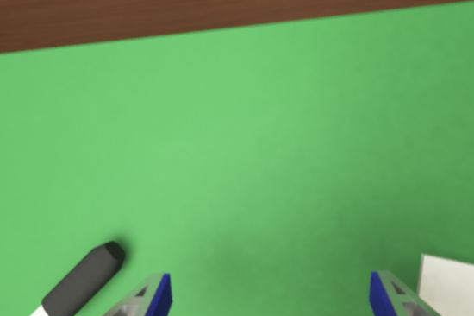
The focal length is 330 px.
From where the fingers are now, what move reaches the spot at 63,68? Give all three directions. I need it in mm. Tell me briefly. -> Move 114 millimetres left, 74 millimetres up and 78 millimetres forward.
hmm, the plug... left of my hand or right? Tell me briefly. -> Pretty sure it's left.
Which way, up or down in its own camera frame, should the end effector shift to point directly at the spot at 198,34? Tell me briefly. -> In the picture, up.
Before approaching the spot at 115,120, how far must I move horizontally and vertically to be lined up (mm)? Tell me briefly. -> 82 millimetres left and 49 millimetres up should do it.
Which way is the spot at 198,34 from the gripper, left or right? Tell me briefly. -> I'm going with left.
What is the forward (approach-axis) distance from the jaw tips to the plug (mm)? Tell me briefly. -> The plug is 21 millimetres ahead.
